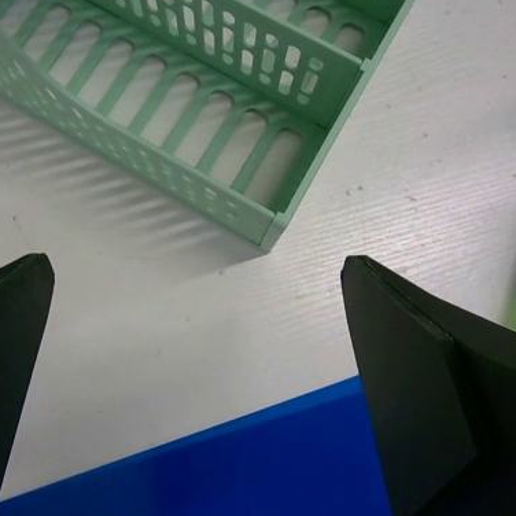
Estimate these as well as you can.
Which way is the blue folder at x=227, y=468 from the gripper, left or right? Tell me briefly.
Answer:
Hmm, right.
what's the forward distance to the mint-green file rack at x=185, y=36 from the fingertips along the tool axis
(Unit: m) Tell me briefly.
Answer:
Still 0.182 m.
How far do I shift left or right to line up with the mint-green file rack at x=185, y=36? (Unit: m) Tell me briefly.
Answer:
0.011 m left, approximately.
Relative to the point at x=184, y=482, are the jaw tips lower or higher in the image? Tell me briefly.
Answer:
The jaw tips are higher in the image.
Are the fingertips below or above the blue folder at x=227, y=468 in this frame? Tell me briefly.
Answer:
The fingertips appear above the blue folder at x=227, y=468 in the frame.
